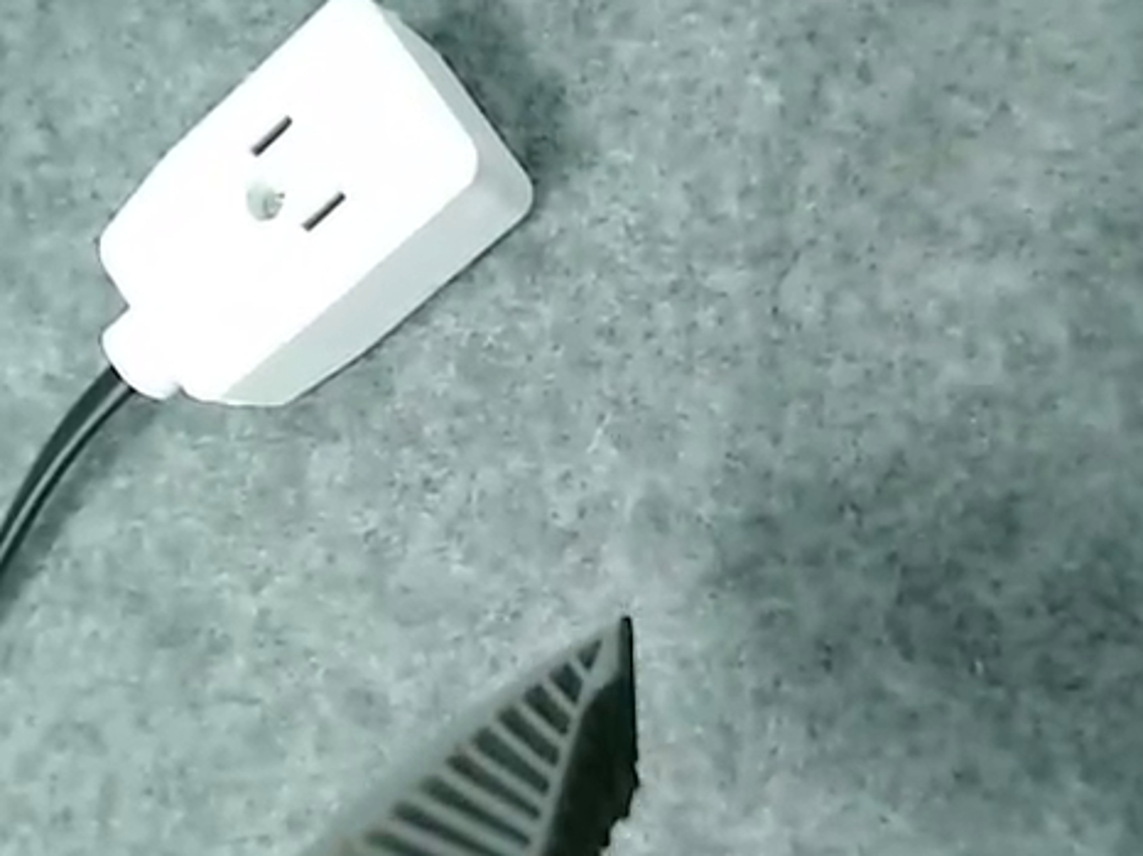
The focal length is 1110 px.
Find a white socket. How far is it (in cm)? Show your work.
Location: (305, 194)
Opposite edges: (115, 371), (457, 84)
Size in pixels = √((457 - 115)² + (371 - 84)²) = 446 px
Real size ≈ 4.8 cm
Distance = focal length × real size / size in pixels = 1110 × 4.8 / 446 = 11.9 cm
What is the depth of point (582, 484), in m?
0.123
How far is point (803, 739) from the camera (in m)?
0.121
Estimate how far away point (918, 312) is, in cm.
11.8
